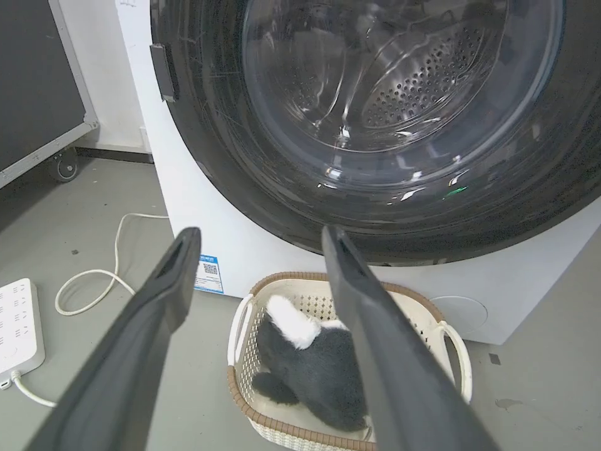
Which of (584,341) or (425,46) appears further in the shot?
(584,341)

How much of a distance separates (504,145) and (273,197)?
27.0 cm

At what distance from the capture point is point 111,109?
3.322 feet

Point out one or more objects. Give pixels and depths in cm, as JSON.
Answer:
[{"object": "washing machine door", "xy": [404, 125], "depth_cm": 39.7}]

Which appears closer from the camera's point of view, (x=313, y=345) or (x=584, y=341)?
(x=313, y=345)

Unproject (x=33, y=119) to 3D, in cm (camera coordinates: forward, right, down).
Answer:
(80.3, -78.7, -31.4)

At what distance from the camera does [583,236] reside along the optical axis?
407 millimetres

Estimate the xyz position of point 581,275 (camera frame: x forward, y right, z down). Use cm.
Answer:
(75.7, 65.9, 11.7)

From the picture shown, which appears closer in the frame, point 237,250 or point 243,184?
point 243,184

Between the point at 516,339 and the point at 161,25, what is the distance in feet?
2.54

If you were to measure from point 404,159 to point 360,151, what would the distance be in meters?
0.06

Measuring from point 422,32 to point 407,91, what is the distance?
62mm

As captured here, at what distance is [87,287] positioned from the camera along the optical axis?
2.174 feet

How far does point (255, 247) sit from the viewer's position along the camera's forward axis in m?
0.52

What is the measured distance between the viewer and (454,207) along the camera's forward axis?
372mm

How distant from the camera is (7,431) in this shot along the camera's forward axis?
0.44 m

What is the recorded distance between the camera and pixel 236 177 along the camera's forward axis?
0.40 metres

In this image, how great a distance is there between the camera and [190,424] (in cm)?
47.0
